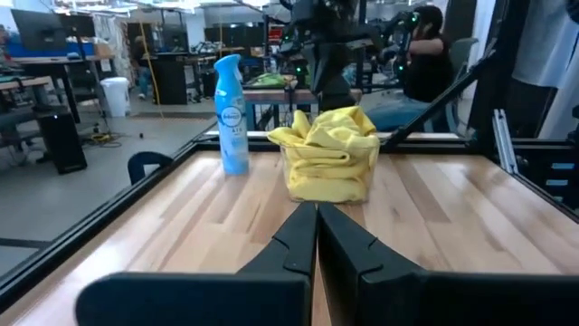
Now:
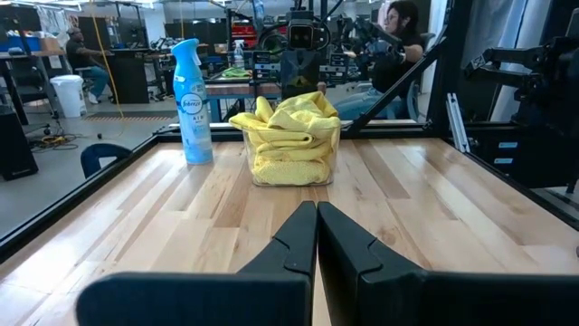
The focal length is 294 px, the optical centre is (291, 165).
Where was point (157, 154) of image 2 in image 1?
[196, 162]
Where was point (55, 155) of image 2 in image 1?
[102, 152]
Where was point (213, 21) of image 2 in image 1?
[250, 25]
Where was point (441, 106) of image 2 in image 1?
[488, 123]
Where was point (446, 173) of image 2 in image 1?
[490, 195]
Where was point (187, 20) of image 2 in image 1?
[226, 24]
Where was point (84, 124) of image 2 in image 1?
[128, 123]
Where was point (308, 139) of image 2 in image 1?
[346, 157]
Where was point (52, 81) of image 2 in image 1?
[102, 82]
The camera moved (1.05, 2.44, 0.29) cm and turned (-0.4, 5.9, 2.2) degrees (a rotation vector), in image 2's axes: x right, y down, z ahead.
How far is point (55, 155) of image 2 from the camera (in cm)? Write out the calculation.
Same point in image 1: (102, 152)
Lens distortion: small
Without the rotation = (102, 152) rotated by (0.4, -5.9, -2.2) degrees = (56, 157)
Shift in y = 157 - 155 = 2 px, too small to triangulate
Depth by eye ≈ 318.9 cm
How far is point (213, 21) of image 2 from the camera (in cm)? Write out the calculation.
Same point in image 1: (250, 25)
Lens distortion: small
Without the rotation = (250, 25) rotated by (0.4, -5.9, -2.2) degrees = (213, 22)
Shift in y = 22 - 21 = 1 px, too small to triangulate
Depth by eye ≈ 436.0 cm
